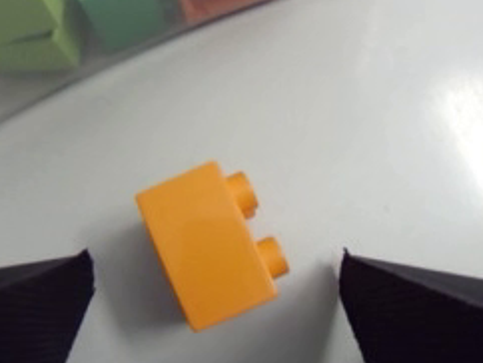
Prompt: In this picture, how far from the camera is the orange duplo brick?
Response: The depth is 0.090 m.

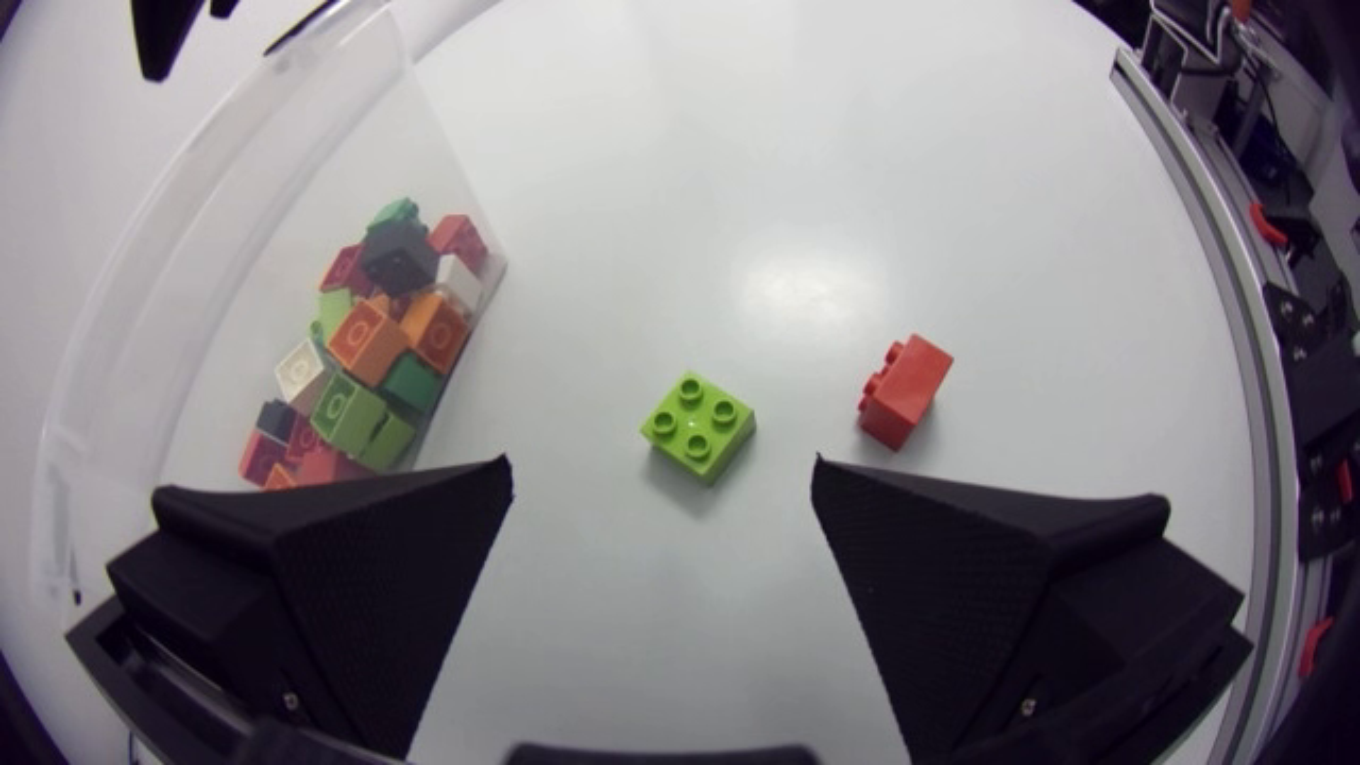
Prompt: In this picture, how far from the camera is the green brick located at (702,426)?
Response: The depth is 0.176 m.

